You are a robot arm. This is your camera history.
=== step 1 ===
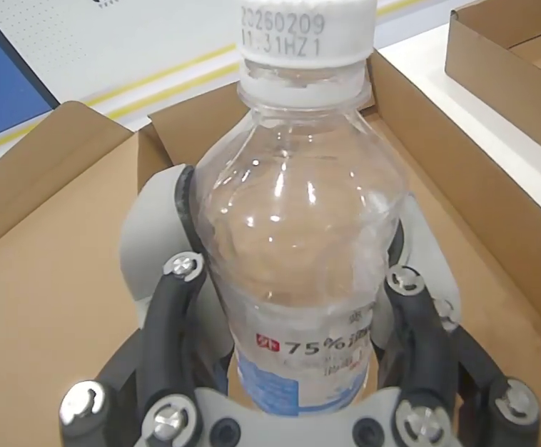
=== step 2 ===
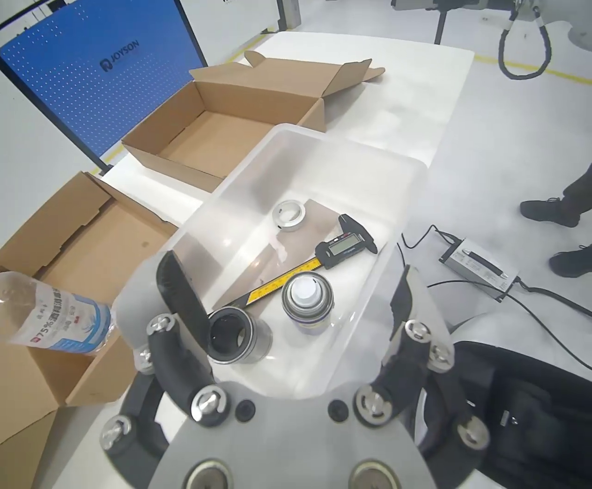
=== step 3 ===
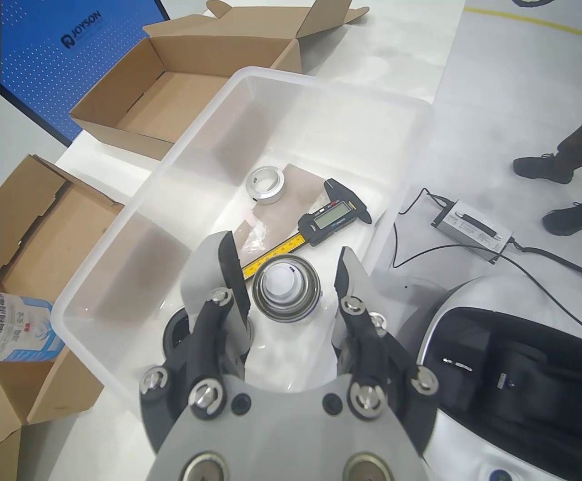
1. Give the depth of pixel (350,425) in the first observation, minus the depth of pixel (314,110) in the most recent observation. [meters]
-0.163 metres
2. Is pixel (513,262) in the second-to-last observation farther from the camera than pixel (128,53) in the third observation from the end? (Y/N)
N
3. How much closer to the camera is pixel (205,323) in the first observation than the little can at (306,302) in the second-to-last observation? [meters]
0.074 metres
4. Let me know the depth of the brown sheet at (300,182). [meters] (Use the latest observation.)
0.277 metres
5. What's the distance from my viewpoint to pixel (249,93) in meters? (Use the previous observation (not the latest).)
0.423 metres
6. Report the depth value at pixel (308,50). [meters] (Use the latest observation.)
0.379 metres
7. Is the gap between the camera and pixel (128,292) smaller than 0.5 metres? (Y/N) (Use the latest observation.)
Y
